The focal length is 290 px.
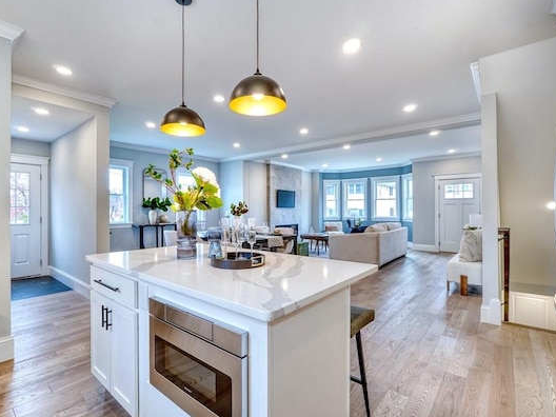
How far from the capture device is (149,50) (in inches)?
106

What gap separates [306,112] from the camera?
452 cm

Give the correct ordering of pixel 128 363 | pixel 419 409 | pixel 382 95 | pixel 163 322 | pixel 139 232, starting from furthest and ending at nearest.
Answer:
pixel 139 232 → pixel 382 95 → pixel 419 409 → pixel 128 363 → pixel 163 322

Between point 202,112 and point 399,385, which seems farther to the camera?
point 202,112

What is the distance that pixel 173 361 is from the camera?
4.28 feet

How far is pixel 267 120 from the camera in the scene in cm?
494

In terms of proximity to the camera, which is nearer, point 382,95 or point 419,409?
point 419,409

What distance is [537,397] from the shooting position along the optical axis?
197 centimetres

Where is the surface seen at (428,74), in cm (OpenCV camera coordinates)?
(165, -149, 337)

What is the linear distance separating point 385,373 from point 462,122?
4.31 meters

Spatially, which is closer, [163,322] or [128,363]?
[163,322]

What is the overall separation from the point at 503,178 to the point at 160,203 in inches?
233

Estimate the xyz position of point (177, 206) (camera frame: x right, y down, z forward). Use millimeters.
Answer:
(-644, -9, 1799)

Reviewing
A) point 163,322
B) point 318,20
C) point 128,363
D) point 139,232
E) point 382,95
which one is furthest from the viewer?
point 139,232

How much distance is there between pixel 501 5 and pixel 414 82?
4.07 feet

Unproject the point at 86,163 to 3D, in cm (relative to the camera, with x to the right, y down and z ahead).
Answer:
(-270, -63, 391)

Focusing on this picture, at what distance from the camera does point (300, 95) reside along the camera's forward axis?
3.86 metres

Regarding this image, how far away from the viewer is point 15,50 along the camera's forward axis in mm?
2545

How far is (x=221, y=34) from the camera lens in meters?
2.48

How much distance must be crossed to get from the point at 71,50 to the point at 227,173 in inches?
228

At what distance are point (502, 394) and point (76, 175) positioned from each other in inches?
208

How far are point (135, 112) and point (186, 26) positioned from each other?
2418mm

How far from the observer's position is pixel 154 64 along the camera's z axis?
116 inches
